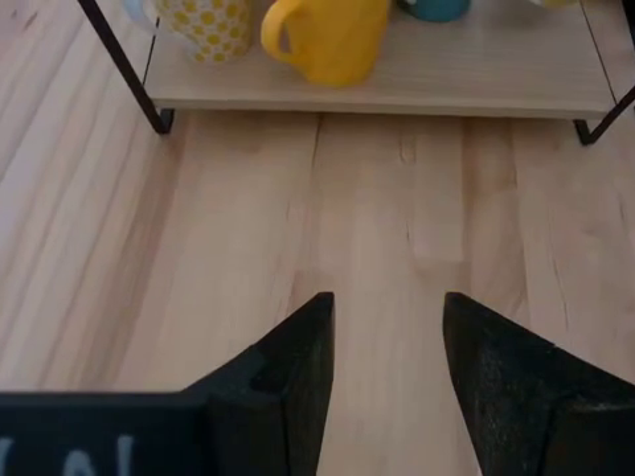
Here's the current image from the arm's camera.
Give me the in-plane correction for aiming the gripper at the yellow mug located at (335, 28).
A. left by 27 mm, then down by 95 mm
B. right by 27 mm, then down by 95 mm
C. left by 27 mm, then up by 95 mm
D. right by 27 mm, then up by 95 mm
Answer: C
From the tips of the fingers, how far forward along the approach axis is the yellow mug located at (335, 28)?
A. 239 mm
B. 151 mm
Answer: A
How much further along its pointing direction must the tool tip go to reach the level of the handle located at (273, 46)?
A. 155 mm
B. 223 mm
Answer: B
What direction, left or right, puts the gripper in line with the handle located at (273, 46)?
A. left
B. right
Answer: A
